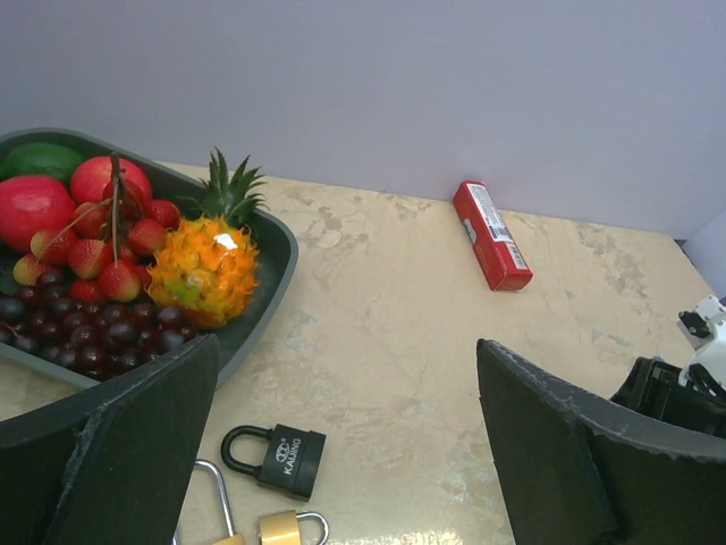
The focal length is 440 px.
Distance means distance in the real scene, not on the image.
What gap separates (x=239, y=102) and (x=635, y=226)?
2.466ft

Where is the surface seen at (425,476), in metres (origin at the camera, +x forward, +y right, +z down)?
(0.432, 0.055, 0.196)

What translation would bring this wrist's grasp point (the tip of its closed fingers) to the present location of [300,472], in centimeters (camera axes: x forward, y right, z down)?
(22.8, -5.2, 14.3)

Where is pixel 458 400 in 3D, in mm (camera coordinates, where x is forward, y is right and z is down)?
(499, 100, 140)

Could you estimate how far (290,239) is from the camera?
49.4 centimetres

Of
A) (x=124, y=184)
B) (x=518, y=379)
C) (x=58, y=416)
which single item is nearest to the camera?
(x=58, y=416)

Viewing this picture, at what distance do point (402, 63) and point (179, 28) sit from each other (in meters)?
0.261

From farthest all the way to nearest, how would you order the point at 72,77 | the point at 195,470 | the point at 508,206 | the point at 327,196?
1. the point at 508,206
2. the point at 327,196
3. the point at 72,77
4. the point at 195,470

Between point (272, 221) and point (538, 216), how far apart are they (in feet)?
1.641

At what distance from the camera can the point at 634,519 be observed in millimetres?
62

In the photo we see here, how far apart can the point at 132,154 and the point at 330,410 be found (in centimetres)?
37.0

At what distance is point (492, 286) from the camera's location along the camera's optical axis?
0.625m

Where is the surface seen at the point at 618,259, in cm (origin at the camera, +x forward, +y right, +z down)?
(77.2, 43.7, -2.9)

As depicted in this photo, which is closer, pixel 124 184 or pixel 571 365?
pixel 124 184

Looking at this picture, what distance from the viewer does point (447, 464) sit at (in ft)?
1.464

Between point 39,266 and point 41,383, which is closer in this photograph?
point 41,383

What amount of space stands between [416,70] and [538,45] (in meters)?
0.157

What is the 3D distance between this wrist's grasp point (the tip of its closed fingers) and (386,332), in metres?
0.385

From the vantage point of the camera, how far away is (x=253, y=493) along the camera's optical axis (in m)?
0.380

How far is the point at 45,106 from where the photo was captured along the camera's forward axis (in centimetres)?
53.5

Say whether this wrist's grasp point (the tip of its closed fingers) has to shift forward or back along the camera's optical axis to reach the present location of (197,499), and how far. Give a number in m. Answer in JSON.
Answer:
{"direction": "forward", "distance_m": 0.216}

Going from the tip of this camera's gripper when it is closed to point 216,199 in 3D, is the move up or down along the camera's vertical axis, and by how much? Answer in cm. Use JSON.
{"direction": "up", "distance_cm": 10.5}

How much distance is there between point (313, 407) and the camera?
1.461 ft

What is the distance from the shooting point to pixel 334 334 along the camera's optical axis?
507 millimetres

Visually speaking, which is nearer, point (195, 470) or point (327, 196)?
point (195, 470)

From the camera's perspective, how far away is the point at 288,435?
0.395m

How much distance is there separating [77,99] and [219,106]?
167 mm
